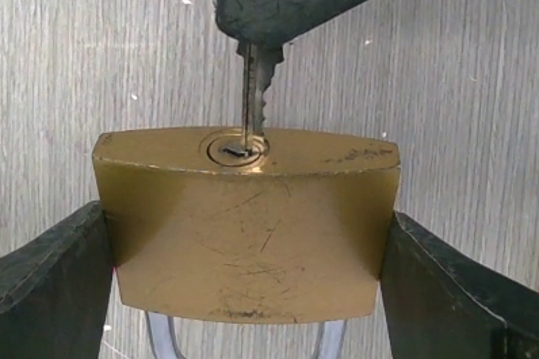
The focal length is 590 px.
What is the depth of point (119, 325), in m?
0.283
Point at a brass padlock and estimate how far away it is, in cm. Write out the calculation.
Position in the image: (249, 235)
Edge pixels: (116, 263), (378, 269)
Apparent size = √((378 − 116)² + (269 − 263)²) = 262 px
Real size ≈ 6.4 cm
Distance = focal length × real size / apparent size = 590 × 6.4 / 262 = 14.4 cm
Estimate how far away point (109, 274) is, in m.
0.143
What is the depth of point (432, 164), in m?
0.290
